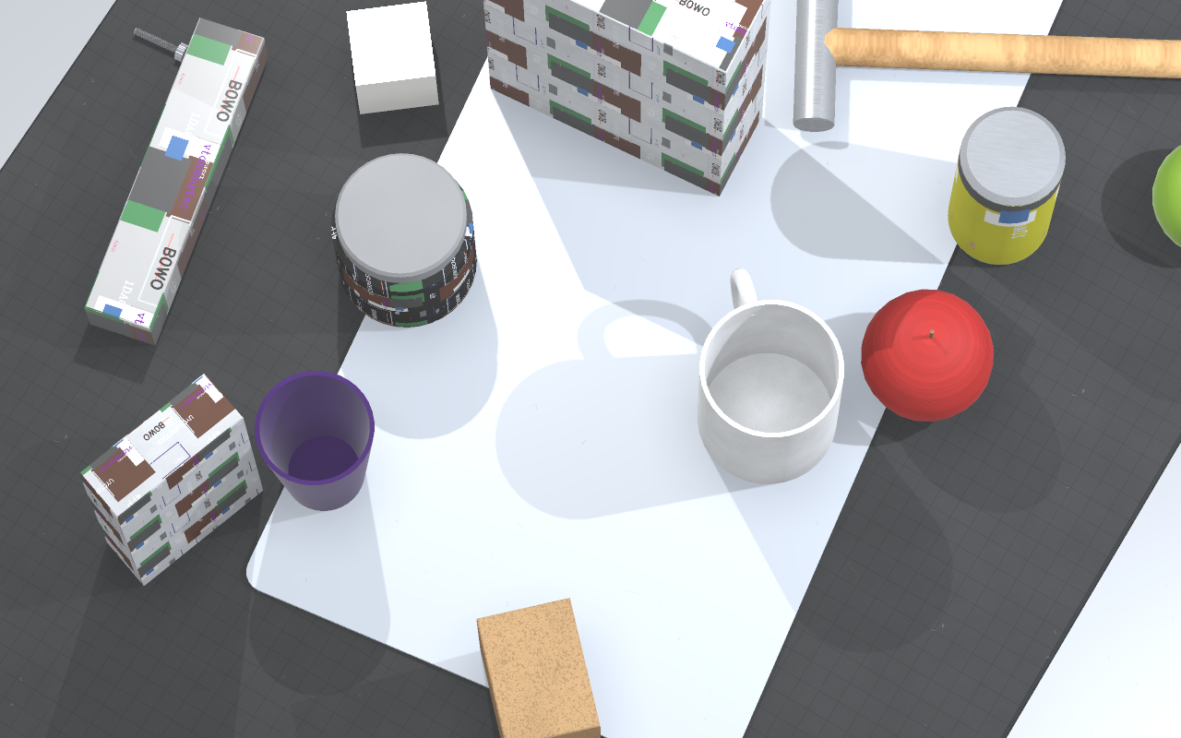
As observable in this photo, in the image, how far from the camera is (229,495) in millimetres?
2894

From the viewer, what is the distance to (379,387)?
2.96m

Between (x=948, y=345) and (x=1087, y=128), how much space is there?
8.50 inches

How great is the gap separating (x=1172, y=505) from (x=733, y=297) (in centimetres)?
83.2

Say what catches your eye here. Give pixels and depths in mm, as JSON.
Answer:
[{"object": "bolt", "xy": [164, 43], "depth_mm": 3023}, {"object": "jar", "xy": [404, 240], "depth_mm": 2882}]

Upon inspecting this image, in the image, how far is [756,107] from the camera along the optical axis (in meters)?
2.97

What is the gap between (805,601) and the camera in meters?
2.91

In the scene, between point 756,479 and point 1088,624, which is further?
point 1088,624

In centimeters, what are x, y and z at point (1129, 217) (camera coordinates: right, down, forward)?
(35.0, -9.9, 299.0)

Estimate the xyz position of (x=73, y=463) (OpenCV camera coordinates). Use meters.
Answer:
(-0.331, 0.061, 2.945)

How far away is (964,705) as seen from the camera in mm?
2892

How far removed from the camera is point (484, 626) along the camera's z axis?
2.83m

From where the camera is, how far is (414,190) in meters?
2.89

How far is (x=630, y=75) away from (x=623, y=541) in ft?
0.98

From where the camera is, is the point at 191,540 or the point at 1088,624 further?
the point at 1088,624

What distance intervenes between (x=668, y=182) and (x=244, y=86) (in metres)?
0.28

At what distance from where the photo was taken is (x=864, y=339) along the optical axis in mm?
2914
